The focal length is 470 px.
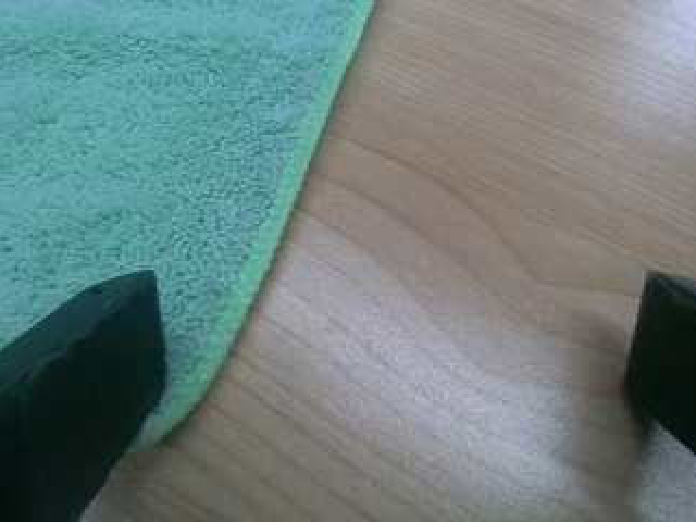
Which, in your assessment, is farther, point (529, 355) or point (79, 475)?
point (529, 355)

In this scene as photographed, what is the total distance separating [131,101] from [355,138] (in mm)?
56

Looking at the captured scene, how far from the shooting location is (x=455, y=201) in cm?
11.5

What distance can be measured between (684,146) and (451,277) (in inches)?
2.89

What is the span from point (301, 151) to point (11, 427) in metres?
0.076

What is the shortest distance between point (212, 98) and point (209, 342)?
5.8 centimetres

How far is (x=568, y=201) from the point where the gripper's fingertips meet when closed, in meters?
0.048

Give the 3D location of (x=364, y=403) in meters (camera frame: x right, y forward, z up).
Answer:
(0.003, 0.095, -0.029)

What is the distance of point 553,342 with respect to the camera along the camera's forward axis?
99 millimetres

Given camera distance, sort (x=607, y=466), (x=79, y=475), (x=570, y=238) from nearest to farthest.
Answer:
(x=79, y=475)
(x=607, y=466)
(x=570, y=238)

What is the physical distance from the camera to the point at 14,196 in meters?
0.102

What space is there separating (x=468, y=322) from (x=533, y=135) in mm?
56

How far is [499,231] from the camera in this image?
0.364ft

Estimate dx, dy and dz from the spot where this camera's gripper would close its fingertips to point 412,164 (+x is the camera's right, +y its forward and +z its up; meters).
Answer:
(0.006, 0.008, 0.031)

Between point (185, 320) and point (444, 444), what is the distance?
2.17 inches

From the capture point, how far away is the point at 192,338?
0.094 m

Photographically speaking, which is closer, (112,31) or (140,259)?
(140,259)

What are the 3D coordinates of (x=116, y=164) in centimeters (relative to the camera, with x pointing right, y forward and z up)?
(-5.1, 10.5, 2.1)

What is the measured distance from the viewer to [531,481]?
3.46 inches

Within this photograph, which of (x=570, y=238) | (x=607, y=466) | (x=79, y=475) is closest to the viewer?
(x=79, y=475)

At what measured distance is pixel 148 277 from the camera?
0.265ft

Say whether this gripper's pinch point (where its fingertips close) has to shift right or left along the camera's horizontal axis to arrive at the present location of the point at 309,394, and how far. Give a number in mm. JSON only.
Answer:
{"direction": "left", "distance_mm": 18}

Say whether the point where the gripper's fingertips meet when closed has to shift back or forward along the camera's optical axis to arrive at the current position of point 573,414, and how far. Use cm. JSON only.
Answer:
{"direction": "back", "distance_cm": 1.9}

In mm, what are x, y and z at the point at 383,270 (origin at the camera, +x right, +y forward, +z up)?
(8, 107, -2)

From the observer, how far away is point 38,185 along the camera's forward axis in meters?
0.103

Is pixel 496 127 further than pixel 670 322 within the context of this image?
Yes

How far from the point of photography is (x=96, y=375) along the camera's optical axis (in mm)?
66
